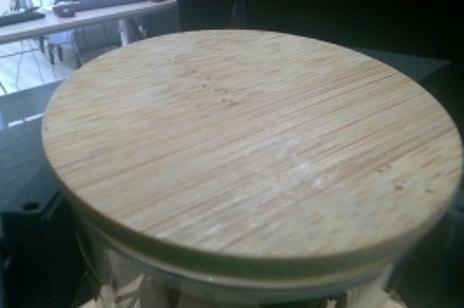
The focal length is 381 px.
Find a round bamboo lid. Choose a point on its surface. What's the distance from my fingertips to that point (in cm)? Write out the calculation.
Where the fingertips would meet: pixel (226, 167), depth: about 11.4 cm
Round bamboo lid: pixel (252, 149), depth: about 6.5 cm
Forward = object depth - fingertip depth = 6.5 - 11.4 = -4.9 cm
Right of the fingertips: about 0.1 cm
Down from the fingertips: about -0.6 cm
Distance = sqrt(forward^2 + right^2 + down^2) = sqrt((-4.9)^2 + 0.1^2 + (-0.6)^2) = 4.9 cm
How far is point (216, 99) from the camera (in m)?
0.078
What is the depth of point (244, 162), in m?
0.063
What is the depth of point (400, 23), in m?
1.007
